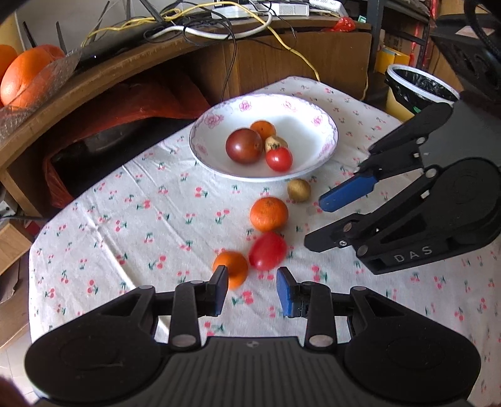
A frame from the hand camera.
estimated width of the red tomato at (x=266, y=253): 0.03 meters
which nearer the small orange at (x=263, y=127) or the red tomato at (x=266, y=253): the red tomato
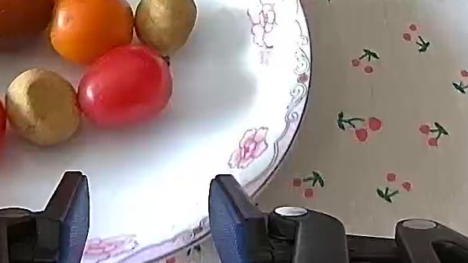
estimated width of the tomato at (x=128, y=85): 0.03 meters
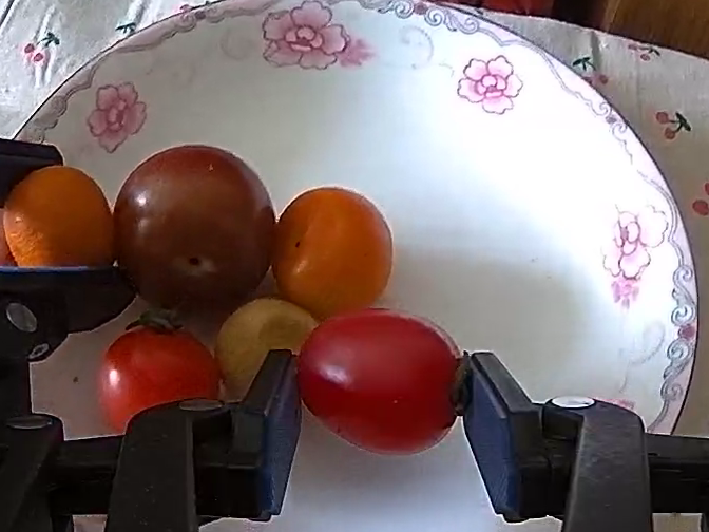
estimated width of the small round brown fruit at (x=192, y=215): 0.04 meters
